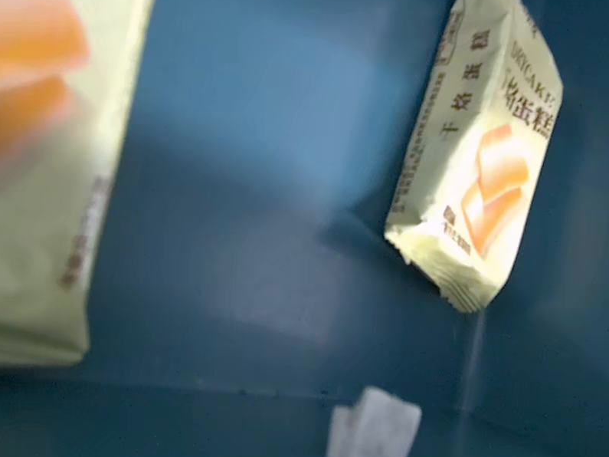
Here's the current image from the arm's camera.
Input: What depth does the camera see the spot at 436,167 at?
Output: In this image, the depth of the spot at 436,167 is roughly 12.2 cm.
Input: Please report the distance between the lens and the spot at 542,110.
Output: From the viewpoint of this photo, the spot at 542,110 is 14.2 cm away.
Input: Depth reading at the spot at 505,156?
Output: Seen from the camera, the spot at 505,156 lies at a depth of 13.2 cm.
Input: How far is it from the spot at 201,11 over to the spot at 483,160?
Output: The distance separating the spot at 201,11 and the spot at 483,160 is roughly 7.7 cm.
